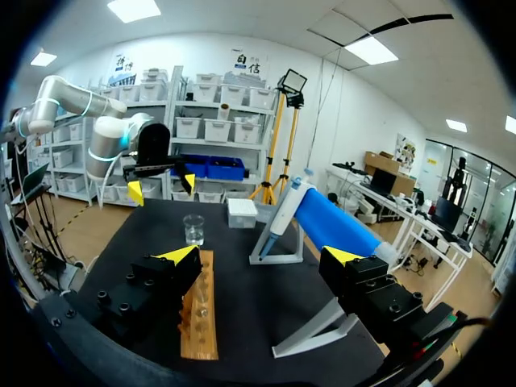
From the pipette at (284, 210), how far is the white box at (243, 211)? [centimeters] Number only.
32.1
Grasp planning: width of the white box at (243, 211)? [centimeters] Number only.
11.3
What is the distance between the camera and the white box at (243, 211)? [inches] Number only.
24.5
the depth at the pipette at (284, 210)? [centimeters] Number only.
32.5
